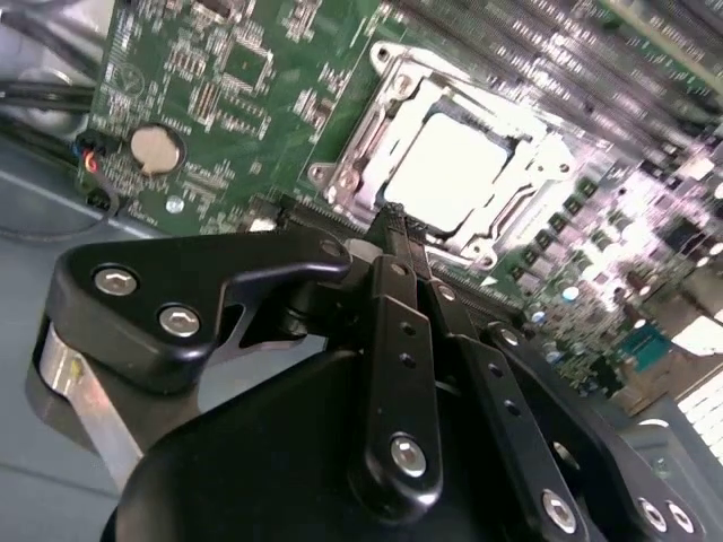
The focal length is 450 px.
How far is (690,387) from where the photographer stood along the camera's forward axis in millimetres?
223

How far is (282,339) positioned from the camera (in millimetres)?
107

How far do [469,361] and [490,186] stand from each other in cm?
12.3

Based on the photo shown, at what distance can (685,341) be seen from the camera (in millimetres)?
214

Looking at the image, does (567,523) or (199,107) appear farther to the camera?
(199,107)

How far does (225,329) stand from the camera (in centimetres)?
9.4

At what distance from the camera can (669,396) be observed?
0.756 feet

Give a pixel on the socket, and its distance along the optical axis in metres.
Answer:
(340, 169), 0.195 metres

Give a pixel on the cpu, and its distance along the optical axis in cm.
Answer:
(458, 169), 19.1 cm

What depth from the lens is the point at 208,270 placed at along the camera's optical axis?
85mm

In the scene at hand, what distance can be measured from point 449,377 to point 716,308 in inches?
7.34

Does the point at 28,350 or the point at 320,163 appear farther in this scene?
the point at 320,163

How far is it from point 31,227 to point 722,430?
1.029 ft

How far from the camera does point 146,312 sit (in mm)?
70

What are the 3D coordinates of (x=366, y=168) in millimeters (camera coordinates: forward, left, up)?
(192, -3, 43)

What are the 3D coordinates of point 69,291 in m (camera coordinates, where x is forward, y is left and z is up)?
(0.068, 0.044, -0.004)

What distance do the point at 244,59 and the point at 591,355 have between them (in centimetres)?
23.9

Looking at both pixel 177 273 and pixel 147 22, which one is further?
pixel 147 22

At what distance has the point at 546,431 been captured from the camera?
0.096 m
